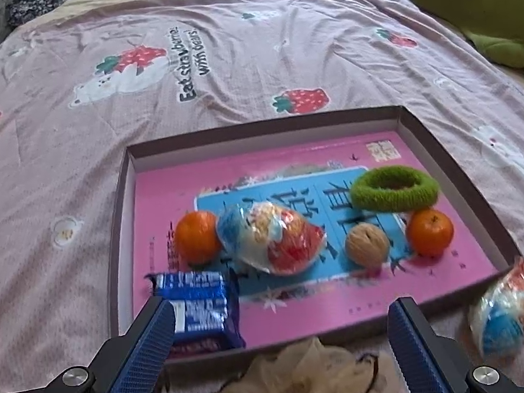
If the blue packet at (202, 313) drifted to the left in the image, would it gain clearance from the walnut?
Yes.
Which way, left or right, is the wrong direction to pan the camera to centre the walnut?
Left.
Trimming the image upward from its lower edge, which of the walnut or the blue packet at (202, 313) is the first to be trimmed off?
The blue packet.
